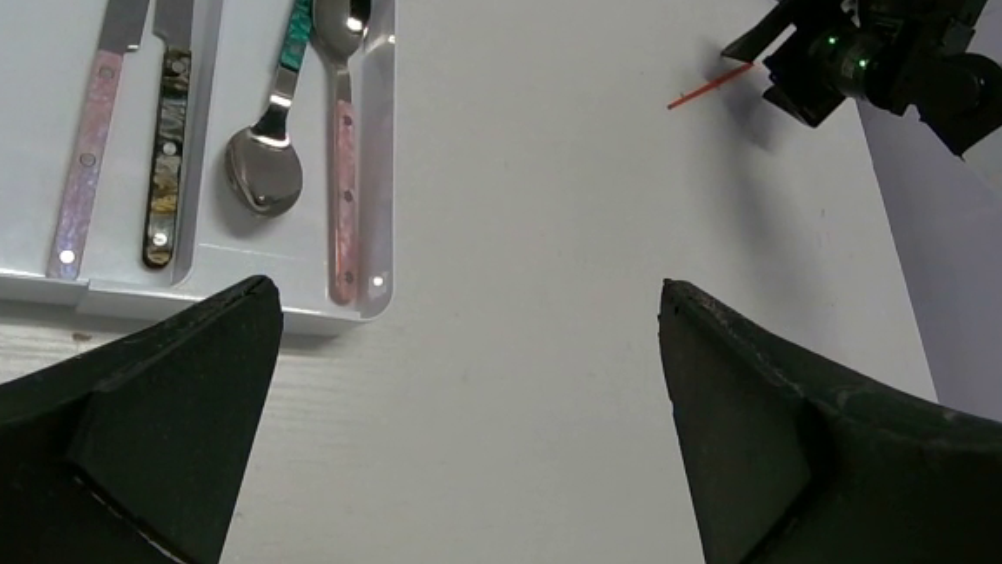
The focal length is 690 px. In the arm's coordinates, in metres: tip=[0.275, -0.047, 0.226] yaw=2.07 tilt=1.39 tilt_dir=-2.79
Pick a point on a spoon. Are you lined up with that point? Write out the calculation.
Spoon: at (340, 9)
Where the gripper would land if lowered straight down: (188, 420)
Offset right in the picture ≈ 0.032 m
Offset up in the picture ≈ 0.232 m
Picture right, in the arm's axes = (cos(yaw), sin(yaw)) = (cos(2.07), sin(2.07)) = (-0.479, 0.878)
Picture up, in the arm's axes = (-sin(yaw), cos(yaw)) = (-0.878, -0.479)
Move = offset right × picture right + offset up × picture up = 0.032 × (-0.479, 0.878) + 0.232 × (-0.878, -0.479) = (-0.219, -0.083) m
Target = tip + move = (0.275, -0.047) + (-0.219, -0.083) = (0.056, -0.130) m
Distance to move = √((-0.219)² + (-0.083)²) = 0.234 m
Lined up (within 0.02 m)? 0.234 ≥ 0.02, so no
